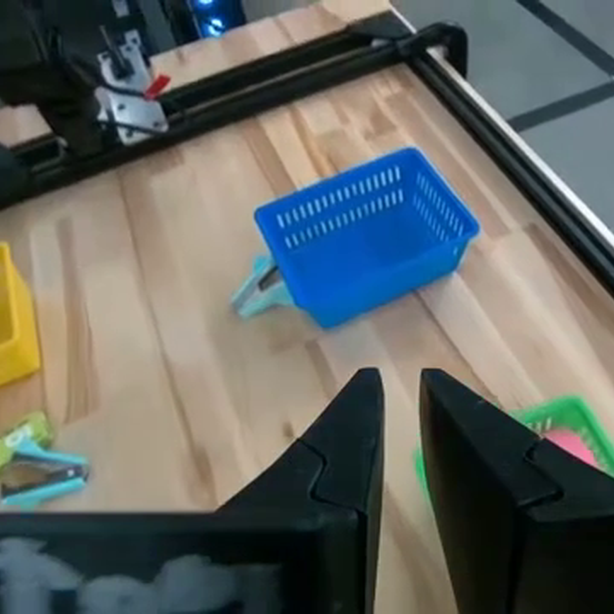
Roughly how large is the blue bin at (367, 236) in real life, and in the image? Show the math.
Physical span ≈ 15.5 cm
Edge pixels: (281, 273), (454, 196)
Span in pixels = √((454 - 281)² + (273 - 196)²) = 189 px
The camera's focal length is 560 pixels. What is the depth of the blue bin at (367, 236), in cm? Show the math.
Depth = focal length · physical span / span in pixels = 560 · 15.5 / 189 = 45.9 cm
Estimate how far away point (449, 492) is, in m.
0.087
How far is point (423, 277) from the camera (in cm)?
45.9
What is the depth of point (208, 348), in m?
0.462
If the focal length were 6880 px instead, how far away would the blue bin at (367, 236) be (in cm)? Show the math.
Depth = focal length · physical span / span in pixels = 6880 · 15.5 / 189 = 564.2 cm
